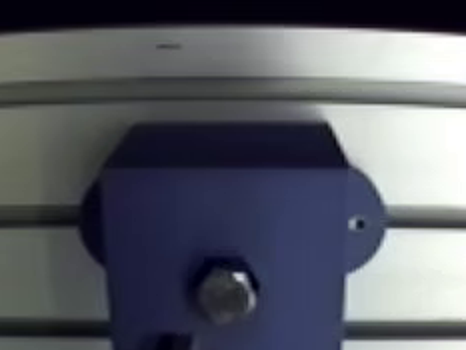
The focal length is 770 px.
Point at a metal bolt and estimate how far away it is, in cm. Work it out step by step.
Position in the image: (225, 289)
Opposite edges: (205, 272), (247, 314)
Span in pixels = sqrt((247 - 205)**2 + (314 - 272)**2) = 59 px
True span ~ 1.8 cm
Depth = focal length * true span / span in pixels = 770 * 1.8 / 59 = 23.5 cm
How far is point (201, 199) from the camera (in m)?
0.225
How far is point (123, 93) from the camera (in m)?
0.284
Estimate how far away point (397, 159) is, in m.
0.296
